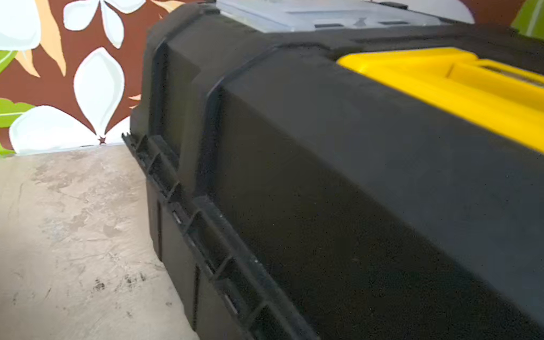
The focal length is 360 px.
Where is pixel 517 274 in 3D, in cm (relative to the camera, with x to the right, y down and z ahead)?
(4.5, 2.0, 8.2)

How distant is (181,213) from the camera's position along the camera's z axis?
7.24 inches

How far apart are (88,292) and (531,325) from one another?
255 millimetres

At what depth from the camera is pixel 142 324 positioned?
0.23 m

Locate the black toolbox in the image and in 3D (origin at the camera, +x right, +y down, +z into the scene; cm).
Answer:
[444,228], at (3.7, 1.3, 9.2)

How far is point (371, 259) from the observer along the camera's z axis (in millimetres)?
105

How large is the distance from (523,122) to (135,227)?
28.3cm

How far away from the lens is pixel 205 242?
16.7 centimetres

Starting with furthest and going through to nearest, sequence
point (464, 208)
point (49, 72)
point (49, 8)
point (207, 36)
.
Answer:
point (49, 72), point (49, 8), point (207, 36), point (464, 208)

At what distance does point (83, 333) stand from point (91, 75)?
1.069 ft

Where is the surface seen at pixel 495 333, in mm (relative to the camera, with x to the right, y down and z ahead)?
(43, 31, 82)

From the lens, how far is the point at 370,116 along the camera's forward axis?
0.403 feet

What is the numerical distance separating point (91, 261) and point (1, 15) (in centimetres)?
28.5

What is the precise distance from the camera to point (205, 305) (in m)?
0.20

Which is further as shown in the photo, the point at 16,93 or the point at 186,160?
the point at 16,93

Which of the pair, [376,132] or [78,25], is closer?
[376,132]

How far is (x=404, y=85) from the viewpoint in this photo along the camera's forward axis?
14.0cm

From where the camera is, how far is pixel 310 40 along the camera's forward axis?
0.17 m
